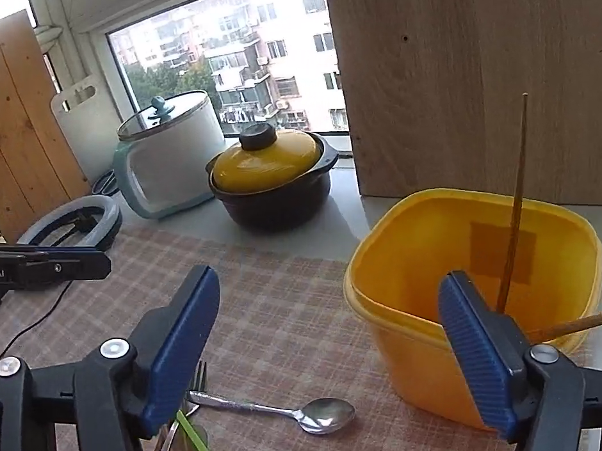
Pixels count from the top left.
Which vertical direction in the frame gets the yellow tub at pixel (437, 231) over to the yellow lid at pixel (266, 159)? up
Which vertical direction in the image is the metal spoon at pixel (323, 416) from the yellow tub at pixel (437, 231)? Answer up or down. down
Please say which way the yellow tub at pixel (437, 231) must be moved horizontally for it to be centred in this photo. left
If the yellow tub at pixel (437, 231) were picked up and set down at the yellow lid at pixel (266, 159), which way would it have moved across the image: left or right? left
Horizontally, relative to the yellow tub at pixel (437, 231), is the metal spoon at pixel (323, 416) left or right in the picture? left
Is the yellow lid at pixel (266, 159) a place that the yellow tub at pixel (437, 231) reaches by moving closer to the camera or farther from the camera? farther
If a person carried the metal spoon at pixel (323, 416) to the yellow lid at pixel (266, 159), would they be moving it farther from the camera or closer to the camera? farther
